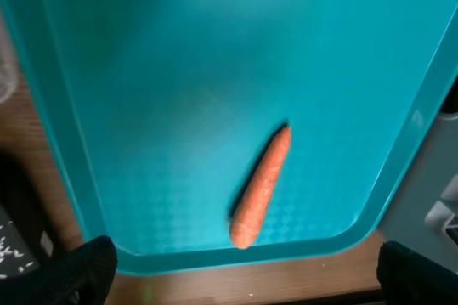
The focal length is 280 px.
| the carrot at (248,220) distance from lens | 25.2 cm |
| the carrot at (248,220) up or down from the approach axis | down |
